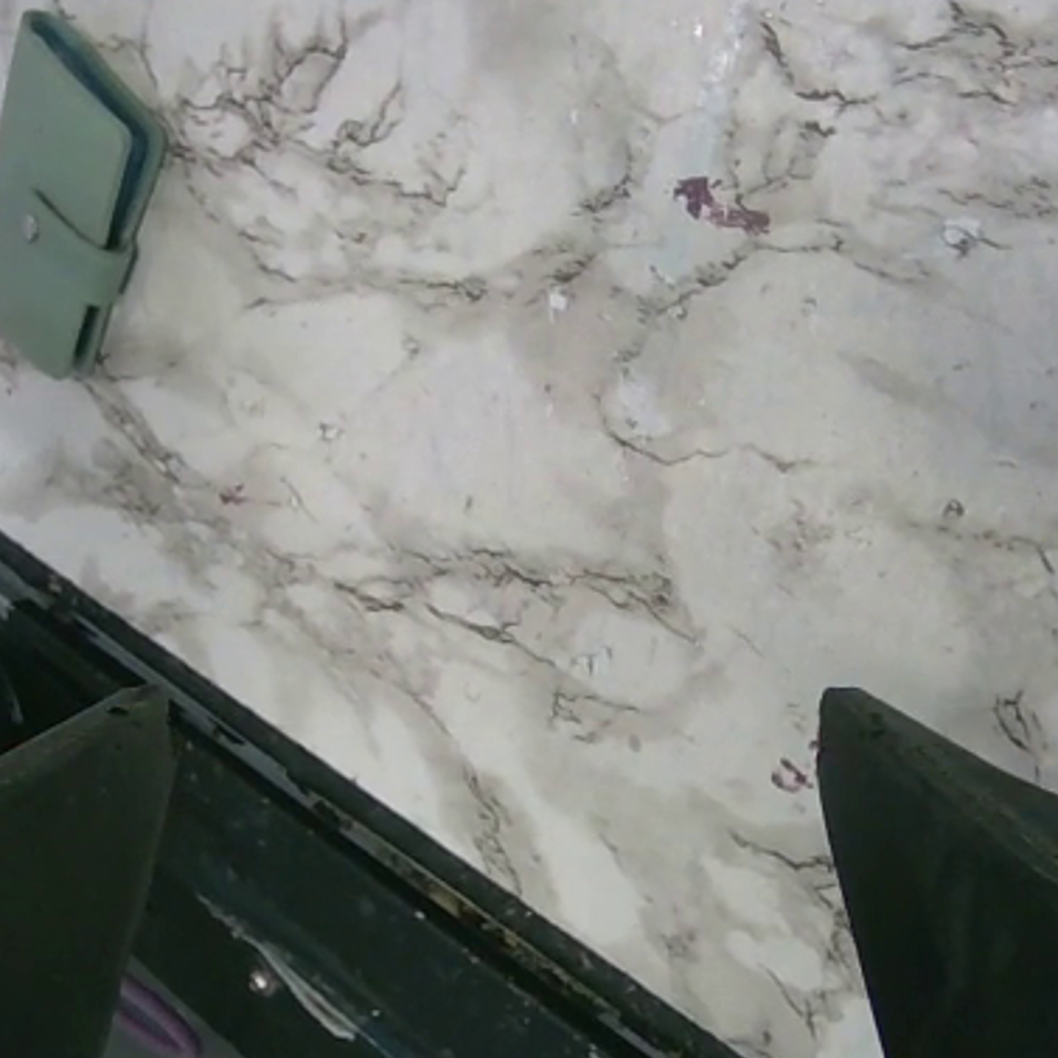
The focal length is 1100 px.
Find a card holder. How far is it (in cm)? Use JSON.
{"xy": [79, 144], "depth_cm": 36.5}
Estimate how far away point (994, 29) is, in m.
0.208
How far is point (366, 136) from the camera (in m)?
0.309
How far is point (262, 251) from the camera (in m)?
0.344
